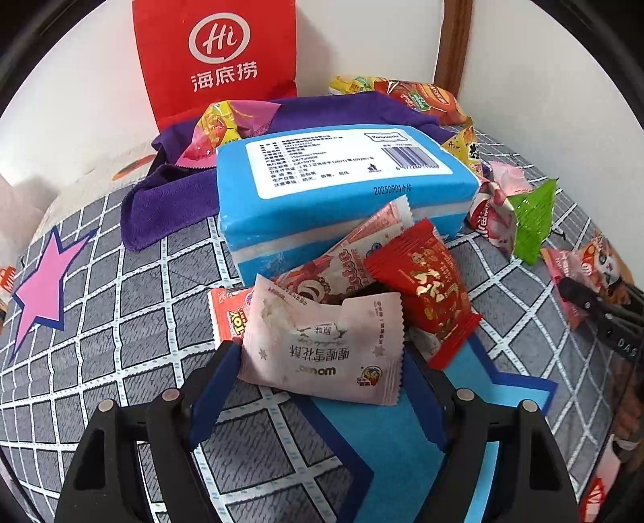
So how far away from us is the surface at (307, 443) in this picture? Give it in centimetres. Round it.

It's roughly 9 cm from the lens.

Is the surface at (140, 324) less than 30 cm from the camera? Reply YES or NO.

YES

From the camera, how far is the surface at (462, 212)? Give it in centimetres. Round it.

Its depth is about 14 cm.

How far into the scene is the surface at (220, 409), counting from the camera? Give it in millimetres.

Approximately 81 mm.

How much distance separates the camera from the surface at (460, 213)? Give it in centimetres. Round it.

About 14 cm.

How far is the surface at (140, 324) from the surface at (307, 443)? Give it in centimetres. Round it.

~12 cm

